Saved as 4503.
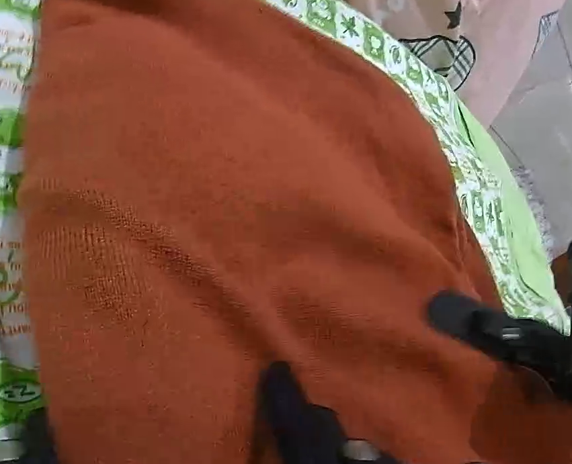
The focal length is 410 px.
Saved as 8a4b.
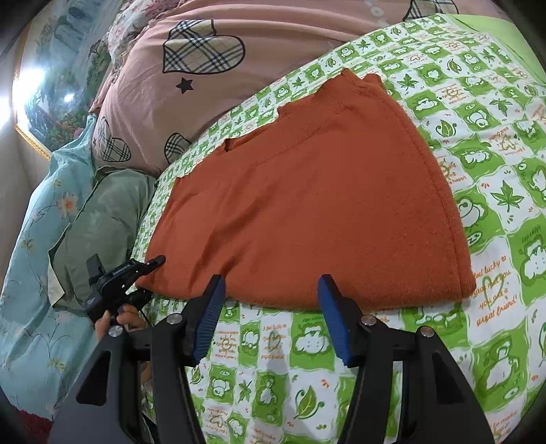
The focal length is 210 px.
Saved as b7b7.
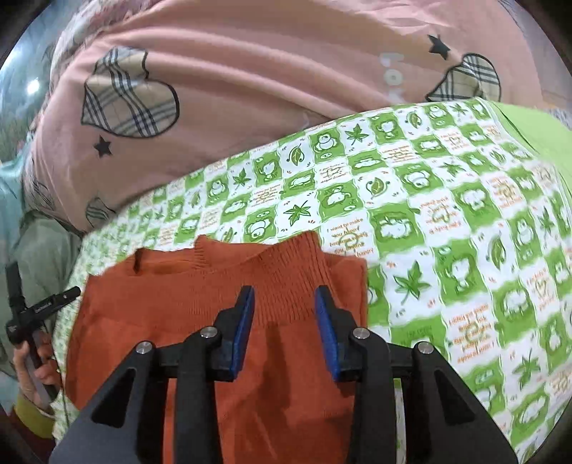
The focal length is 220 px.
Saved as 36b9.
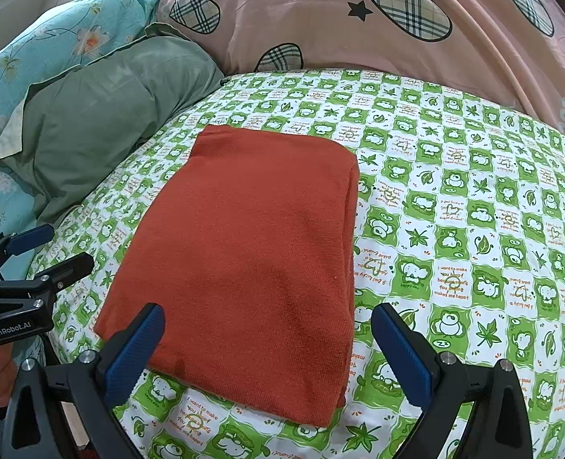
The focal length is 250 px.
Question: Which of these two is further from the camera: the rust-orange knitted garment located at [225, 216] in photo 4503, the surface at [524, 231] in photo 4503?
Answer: The surface at [524, 231] in photo 4503 sits farther back.

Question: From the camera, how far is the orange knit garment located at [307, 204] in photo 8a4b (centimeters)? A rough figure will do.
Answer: 19 cm from the camera.

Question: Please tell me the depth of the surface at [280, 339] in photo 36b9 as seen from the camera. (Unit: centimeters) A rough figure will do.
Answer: Roughly 16 cm from the viewpoint.

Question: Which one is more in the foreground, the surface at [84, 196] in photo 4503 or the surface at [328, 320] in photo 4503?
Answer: That would be the surface at [84, 196] in photo 4503.

